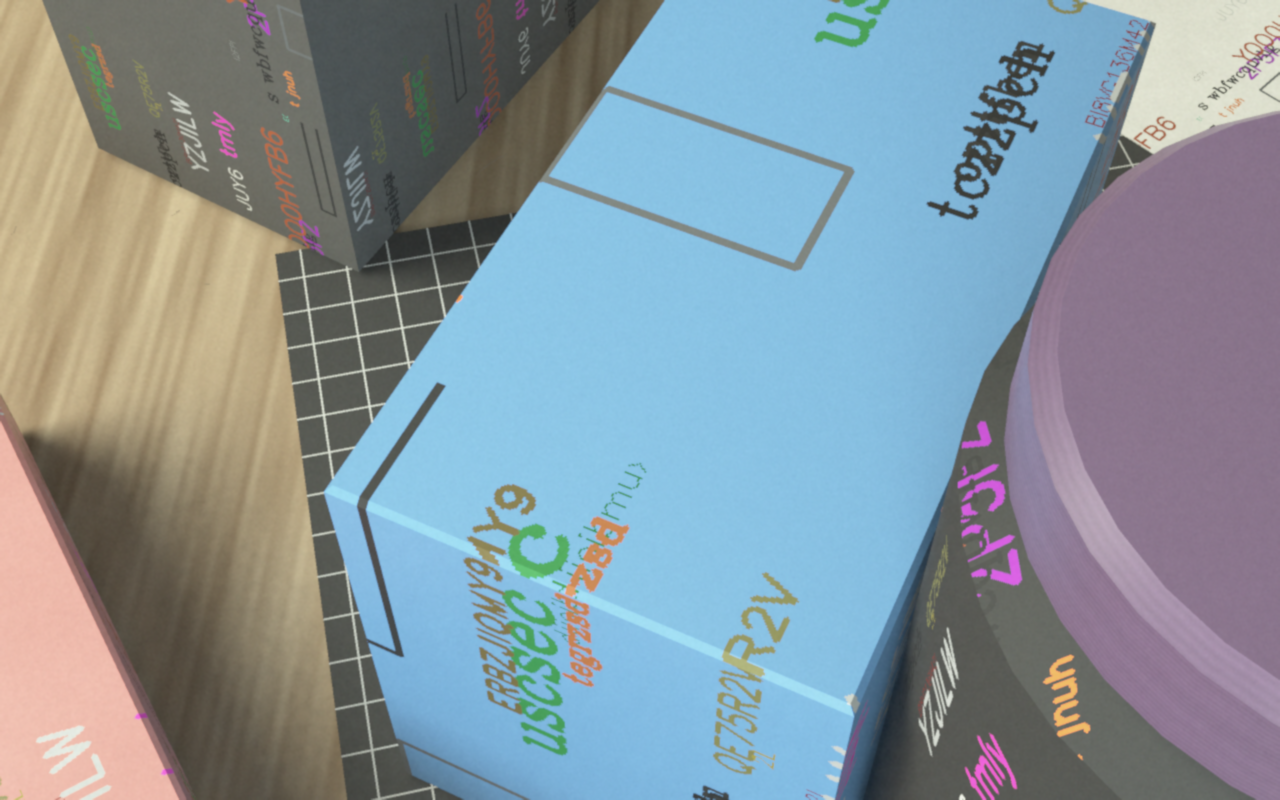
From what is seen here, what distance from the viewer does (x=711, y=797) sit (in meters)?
0.21

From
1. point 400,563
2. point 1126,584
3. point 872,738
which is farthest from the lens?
point 872,738

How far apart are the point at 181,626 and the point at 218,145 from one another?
3.52 inches

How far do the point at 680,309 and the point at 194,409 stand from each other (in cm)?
12.4

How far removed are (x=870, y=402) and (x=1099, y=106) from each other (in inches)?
2.33

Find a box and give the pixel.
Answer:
(721, 396)

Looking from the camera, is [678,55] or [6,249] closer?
[678,55]

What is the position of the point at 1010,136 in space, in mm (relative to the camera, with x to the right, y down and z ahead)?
(49, -35, 219)

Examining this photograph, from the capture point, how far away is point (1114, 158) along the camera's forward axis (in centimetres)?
32.7

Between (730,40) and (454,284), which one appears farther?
(454,284)

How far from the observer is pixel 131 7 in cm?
28.4

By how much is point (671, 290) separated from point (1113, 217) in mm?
71

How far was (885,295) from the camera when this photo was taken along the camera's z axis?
0.20 m

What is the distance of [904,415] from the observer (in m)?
0.19

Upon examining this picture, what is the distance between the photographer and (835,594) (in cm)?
17.9

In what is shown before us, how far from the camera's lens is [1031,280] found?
0.672 feet

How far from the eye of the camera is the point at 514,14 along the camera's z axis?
32.1 centimetres

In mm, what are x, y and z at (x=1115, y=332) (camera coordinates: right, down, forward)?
(39, -5, 136)
